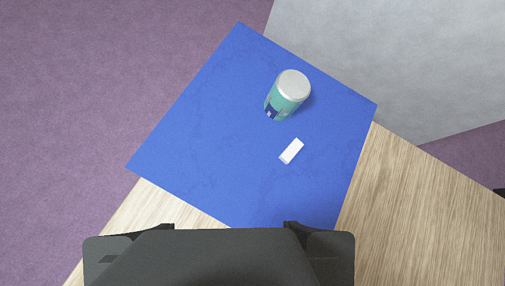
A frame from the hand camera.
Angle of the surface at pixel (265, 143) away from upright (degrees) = 90
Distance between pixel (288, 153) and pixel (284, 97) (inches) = 5.2
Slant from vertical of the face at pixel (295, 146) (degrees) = 90
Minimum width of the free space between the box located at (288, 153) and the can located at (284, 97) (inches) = 2.0
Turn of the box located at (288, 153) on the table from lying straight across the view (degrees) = 48
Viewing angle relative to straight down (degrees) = 20
